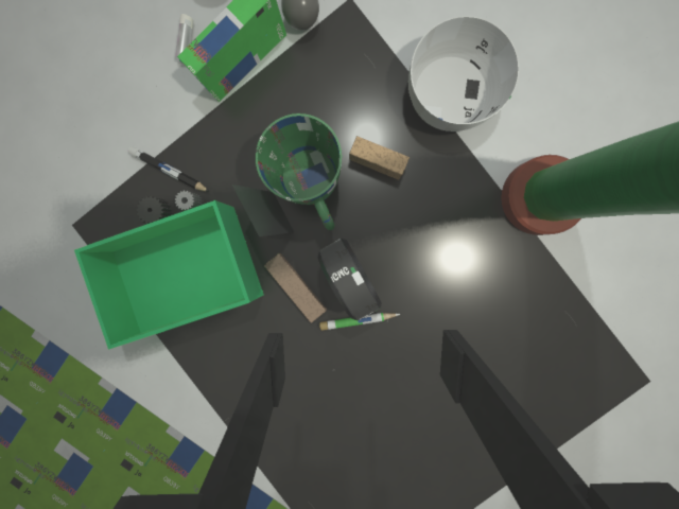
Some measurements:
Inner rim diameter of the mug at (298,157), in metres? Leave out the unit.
0.079

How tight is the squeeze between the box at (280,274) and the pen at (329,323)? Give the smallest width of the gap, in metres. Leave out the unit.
0.007

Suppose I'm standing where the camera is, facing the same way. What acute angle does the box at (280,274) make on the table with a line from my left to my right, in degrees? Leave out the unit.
50

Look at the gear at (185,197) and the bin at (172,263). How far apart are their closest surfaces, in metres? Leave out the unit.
0.009

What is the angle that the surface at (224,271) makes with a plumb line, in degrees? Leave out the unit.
90

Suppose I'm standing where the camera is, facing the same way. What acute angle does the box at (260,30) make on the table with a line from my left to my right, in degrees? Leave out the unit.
43

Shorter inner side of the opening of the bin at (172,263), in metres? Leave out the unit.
0.105

